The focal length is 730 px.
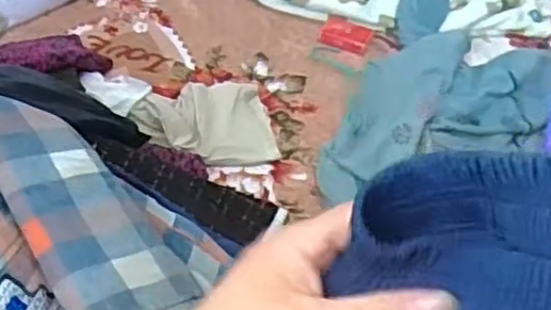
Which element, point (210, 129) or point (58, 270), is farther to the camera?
point (210, 129)

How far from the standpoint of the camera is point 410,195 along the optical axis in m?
0.29

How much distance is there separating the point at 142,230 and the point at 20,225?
0.314 ft

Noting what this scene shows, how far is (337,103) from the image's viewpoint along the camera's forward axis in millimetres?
1198

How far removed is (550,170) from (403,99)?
92.6cm

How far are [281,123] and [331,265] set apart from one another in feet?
2.76

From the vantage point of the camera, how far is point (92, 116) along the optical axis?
826mm

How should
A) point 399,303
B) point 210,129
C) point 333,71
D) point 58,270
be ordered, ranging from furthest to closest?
point 333,71
point 210,129
point 58,270
point 399,303

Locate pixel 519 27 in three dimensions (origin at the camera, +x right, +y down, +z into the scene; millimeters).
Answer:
(427, -227, 1358)

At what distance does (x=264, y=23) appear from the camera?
1.31 metres

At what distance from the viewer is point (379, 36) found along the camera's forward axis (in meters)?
1.30

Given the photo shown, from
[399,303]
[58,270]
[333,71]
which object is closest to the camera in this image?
[399,303]

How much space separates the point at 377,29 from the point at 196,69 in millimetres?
337

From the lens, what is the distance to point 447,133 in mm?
1151

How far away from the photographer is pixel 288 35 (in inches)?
51.31

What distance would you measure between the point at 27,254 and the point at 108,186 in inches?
3.43

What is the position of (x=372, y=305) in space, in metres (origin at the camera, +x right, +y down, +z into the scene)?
(0.037, 0.058, 0.291)

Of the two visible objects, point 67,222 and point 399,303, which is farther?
point 67,222

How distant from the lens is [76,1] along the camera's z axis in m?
1.25

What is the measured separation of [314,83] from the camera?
1.23 metres

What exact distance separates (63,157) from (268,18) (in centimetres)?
80.1

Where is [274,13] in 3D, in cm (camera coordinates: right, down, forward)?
(-0.4, -25.9, 133.9)
